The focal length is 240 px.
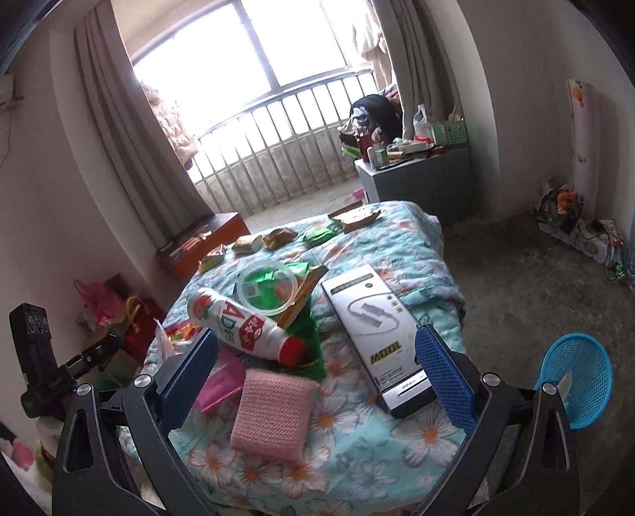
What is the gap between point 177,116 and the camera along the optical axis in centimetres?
167.9

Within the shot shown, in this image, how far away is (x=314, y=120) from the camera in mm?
2056

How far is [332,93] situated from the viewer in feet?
6.249

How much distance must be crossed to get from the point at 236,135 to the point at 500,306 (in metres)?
2.465

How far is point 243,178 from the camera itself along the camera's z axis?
2357mm

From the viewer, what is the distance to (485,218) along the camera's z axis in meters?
1.121

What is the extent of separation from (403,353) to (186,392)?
0.225m

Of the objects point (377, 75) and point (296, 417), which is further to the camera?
point (377, 75)

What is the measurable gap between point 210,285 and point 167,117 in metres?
1.932

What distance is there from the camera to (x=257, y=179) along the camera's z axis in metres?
2.373

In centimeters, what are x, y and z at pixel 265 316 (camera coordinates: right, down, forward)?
(-6.5, 7.1, 31.4)

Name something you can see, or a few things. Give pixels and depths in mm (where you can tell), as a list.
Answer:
- white strawberry-label bottle (242, 330): 293 mm
- blue mesh basket (576, 381)
- white box (381, 337): 263 mm
- clear round lid (270, 290)
- pink packet (222, 377): 270 mm
- cluttered grey cabinet (421, 183): 1057 mm

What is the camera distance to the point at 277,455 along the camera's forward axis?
0.639 ft

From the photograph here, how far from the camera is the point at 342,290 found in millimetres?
336

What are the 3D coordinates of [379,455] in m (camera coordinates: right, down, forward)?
(0.062, 0.185, 0.175)

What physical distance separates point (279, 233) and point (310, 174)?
1978 mm

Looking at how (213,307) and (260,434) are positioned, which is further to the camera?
(213,307)

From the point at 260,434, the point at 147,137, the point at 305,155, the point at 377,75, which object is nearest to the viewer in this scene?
the point at 260,434
